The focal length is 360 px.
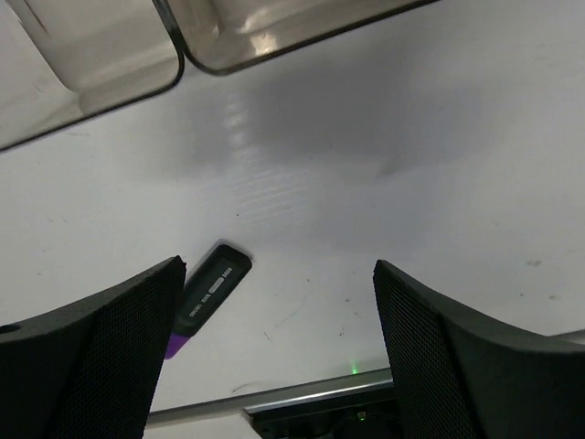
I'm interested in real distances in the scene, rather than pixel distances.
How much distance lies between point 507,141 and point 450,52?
55 millimetres

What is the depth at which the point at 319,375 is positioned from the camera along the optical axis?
0.963 feet

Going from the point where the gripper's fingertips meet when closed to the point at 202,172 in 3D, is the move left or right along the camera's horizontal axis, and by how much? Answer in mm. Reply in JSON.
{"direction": "left", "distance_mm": 39}

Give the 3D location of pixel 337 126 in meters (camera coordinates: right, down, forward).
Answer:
(0.022, -0.045, 0.168)

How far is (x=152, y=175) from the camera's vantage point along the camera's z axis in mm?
182

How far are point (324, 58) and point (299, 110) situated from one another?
0.081 feet

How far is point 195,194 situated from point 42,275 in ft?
0.40

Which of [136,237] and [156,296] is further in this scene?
[136,237]

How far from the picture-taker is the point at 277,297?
237 millimetres

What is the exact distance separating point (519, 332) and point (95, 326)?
9.7cm

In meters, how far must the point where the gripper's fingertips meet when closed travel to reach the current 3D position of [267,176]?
0.05

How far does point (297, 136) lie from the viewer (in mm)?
171

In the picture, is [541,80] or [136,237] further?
[136,237]

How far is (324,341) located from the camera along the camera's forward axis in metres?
0.27

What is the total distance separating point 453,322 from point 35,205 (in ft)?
0.69

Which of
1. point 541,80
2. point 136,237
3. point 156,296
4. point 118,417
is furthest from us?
point 136,237

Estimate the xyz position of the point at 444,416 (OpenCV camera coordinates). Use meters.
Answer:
(0.035, 0.044, 0.080)

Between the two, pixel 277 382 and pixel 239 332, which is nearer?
pixel 239 332

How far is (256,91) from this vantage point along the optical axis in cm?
15.8

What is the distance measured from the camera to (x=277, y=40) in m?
0.15

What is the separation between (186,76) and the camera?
6.06 inches

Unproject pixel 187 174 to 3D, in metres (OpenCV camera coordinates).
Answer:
(-0.053, -0.024, 0.182)

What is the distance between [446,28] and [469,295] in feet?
0.55

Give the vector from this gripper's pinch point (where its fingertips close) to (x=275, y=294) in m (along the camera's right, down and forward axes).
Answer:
(-0.004, 0.030, 0.086)

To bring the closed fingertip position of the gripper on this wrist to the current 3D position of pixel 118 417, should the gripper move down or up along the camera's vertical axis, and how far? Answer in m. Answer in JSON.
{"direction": "down", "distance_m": 0.036}

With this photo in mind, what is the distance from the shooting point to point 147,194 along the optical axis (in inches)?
7.45

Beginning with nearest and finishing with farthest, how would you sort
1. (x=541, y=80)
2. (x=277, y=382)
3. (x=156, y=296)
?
(x=156, y=296) → (x=541, y=80) → (x=277, y=382)
